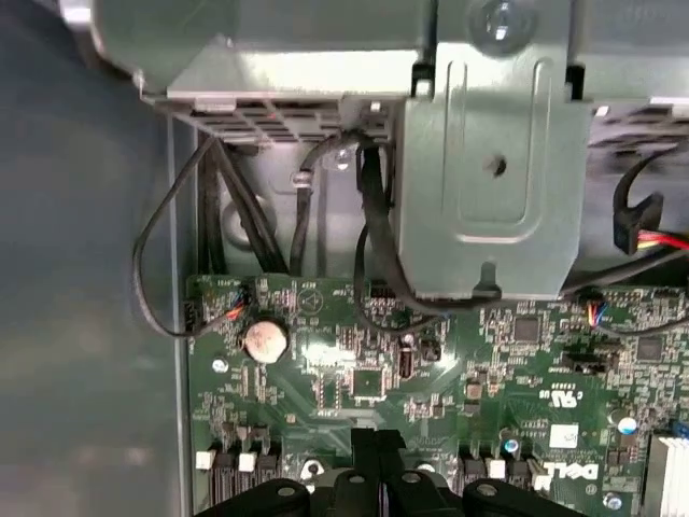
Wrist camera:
Estimate how far from the lens the spot at [593, 489] is.
around 20.9 centimetres
How far apart are the spot at [593, 489] and the spot at [284, 402] in real space, point to point?
around 15.9 centimetres
Report the depth value at the spot at [339, 246].
around 21.3 centimetres
Need depth of the spot at [284, 402] from the camera.
around 21.0 centimetres
Give me the range from the camera to the spot at [411, 273].
around 11.6 centimetres
Camera-to-spot at [577, 77] range?
around 11.2 centimetres
Judge whether the spot at [426, 72] lies more than 30 centimetres away from the camera.
no
